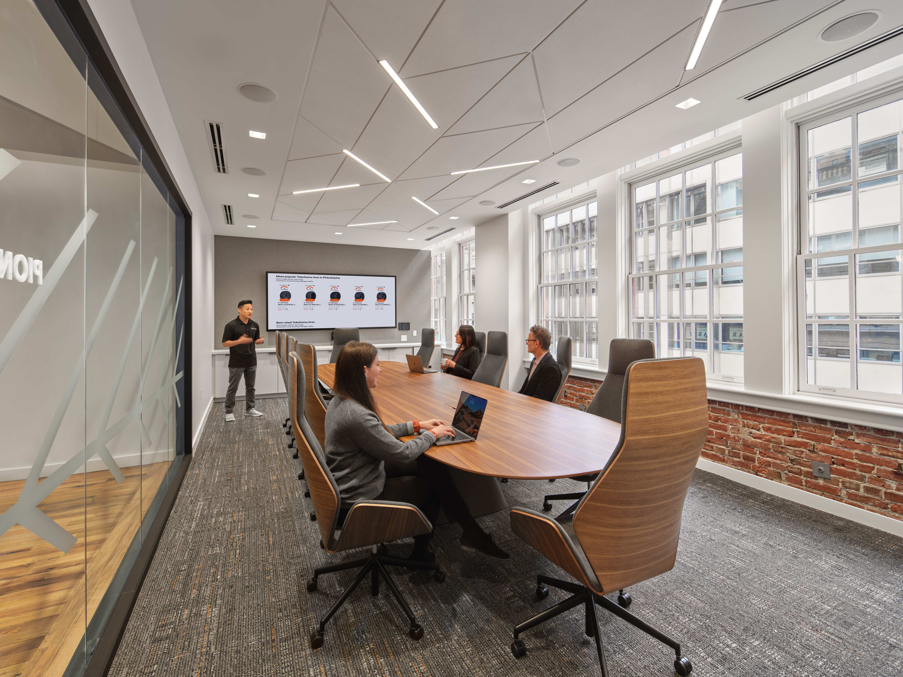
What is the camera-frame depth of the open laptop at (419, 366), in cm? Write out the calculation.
Opposite edges: (408, 365), (437, 371)
Actual size across the view: about 35.7 cm
Apparent size = sqrt((437 - 408)^2 + (371 - 365)^2) = 30 px
Focal length: about 410 px
Distance = focal length * actual size / apparent size = 410 * 35.7 / 30 = 487.9 cm
